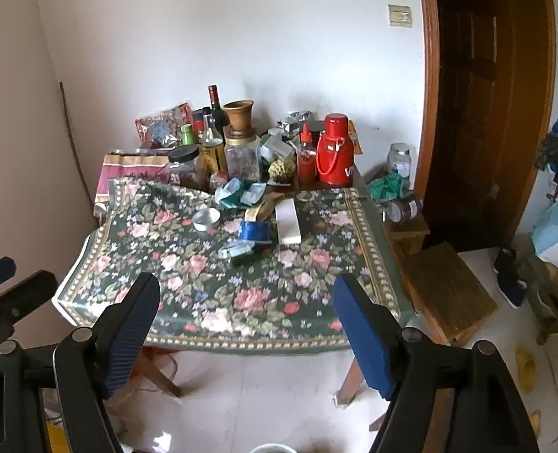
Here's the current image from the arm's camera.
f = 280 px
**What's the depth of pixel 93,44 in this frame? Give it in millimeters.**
738 mm

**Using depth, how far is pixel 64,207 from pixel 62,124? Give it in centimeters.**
38 cm

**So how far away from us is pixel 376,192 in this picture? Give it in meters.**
0.97 m

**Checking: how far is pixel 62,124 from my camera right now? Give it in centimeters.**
90 cm

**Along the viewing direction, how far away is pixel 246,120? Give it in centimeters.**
73 cm

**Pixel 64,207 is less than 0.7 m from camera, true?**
No

